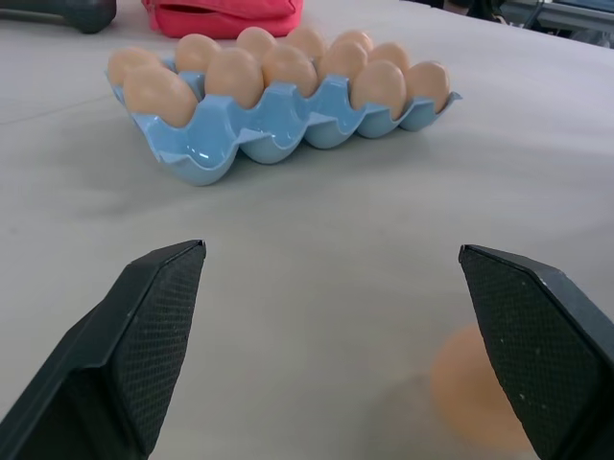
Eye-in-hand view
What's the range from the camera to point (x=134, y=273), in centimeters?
about 7.3 centimeters
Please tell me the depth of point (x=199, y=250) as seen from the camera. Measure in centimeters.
about 9.7 centimeters
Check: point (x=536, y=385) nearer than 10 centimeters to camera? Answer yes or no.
yes
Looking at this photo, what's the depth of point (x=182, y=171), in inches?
about 8.0 inches
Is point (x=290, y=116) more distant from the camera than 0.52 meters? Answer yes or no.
no
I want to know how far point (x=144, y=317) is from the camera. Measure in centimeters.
about 6.5 centimeters
